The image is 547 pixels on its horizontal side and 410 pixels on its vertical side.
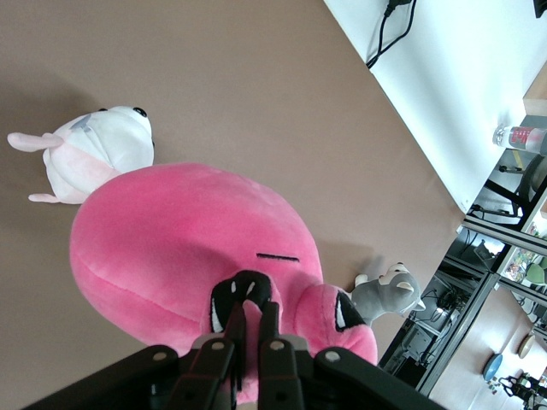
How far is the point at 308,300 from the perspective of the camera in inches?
7.46

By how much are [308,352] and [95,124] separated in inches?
12.62

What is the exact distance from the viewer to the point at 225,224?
0.664 ft

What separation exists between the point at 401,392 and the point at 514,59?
1292 mm

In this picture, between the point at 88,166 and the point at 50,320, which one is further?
the point at 50,320

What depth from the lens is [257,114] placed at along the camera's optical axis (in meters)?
0.60

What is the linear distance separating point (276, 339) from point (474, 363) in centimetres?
210.8

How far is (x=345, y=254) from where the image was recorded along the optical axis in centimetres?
86.2

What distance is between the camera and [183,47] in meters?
0.49

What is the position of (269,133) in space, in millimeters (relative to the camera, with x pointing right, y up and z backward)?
(-12, 142, -625)

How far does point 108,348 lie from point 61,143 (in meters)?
0.40

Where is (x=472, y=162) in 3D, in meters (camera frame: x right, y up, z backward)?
(0.648, 0.152, -1.087)

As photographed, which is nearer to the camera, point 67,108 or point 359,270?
point 67,108

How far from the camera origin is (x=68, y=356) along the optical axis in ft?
1.76

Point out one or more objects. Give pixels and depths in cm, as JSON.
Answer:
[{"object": "toy", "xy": [188, 247], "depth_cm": 19.2}]

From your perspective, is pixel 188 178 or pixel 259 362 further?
pixel 188 178

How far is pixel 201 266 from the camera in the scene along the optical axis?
187 mm

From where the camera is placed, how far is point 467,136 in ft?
3.34
